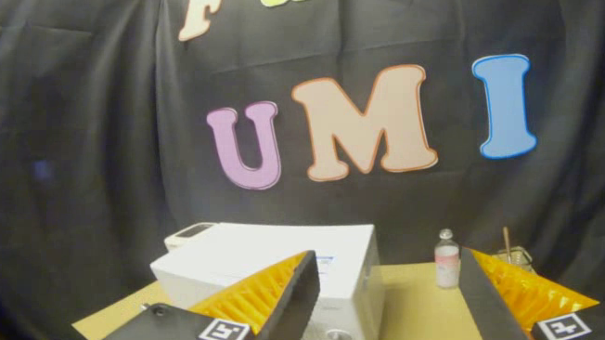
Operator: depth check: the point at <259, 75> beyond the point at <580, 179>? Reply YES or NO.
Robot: YES
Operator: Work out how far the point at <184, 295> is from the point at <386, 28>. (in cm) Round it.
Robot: 88 cm or so.
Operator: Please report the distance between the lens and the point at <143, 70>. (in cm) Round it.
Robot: The camera is 107 cm from the point at <143, 70>.
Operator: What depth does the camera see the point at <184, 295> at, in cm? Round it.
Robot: Close to 53 cm.
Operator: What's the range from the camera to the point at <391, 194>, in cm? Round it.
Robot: Close to 80 cm.
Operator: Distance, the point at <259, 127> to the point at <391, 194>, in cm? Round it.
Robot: They're about 45 cm apart.
